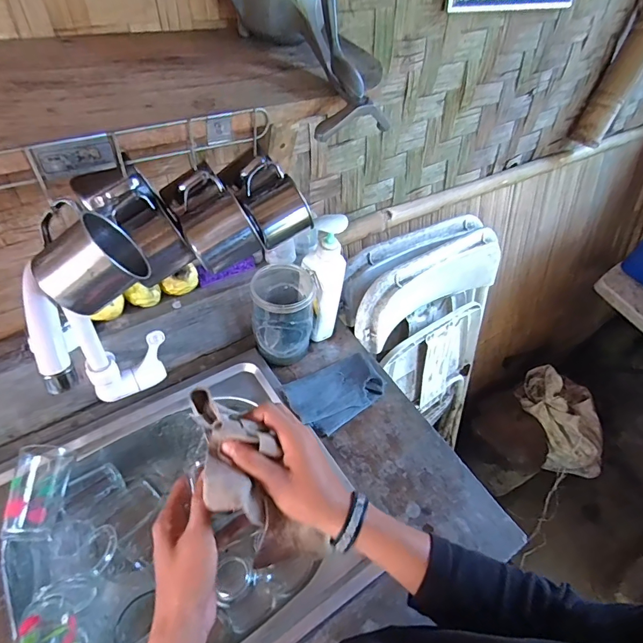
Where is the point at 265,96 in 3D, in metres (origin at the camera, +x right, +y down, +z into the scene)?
(-0.056, -0.228, 0.443)

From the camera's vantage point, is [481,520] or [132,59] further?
[481,520]

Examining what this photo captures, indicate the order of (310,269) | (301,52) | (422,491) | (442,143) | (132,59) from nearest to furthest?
(132,59) → (301,52) → (422,491) → (310,269) → (442,143)

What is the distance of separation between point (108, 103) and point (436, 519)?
0.62m

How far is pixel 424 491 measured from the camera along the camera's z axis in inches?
23.58

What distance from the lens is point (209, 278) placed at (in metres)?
0.68

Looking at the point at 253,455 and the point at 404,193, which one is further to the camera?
the point at 404,193

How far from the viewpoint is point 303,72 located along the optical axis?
0.49 meters

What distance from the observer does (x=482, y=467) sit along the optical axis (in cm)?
137.2

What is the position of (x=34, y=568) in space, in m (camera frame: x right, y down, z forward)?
(-0.362, 0.315, 0.540)

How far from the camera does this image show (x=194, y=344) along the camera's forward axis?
2.345 ft

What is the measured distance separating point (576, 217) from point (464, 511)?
1.17m

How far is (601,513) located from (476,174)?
1.25m

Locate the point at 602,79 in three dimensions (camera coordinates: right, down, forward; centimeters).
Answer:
(73.3, -62.6, 109.1)

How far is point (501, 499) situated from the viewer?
4.734 ft

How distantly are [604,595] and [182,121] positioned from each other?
5.646ft

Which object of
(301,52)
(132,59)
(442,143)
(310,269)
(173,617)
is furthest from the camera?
(442,143)

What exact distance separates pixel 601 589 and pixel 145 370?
5.065 feet

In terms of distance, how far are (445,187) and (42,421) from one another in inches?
35.06

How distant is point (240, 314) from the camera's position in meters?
0.72

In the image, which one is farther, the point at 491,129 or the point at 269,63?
the point at 491,129

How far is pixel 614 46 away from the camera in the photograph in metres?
1.04

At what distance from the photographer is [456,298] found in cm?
111.4
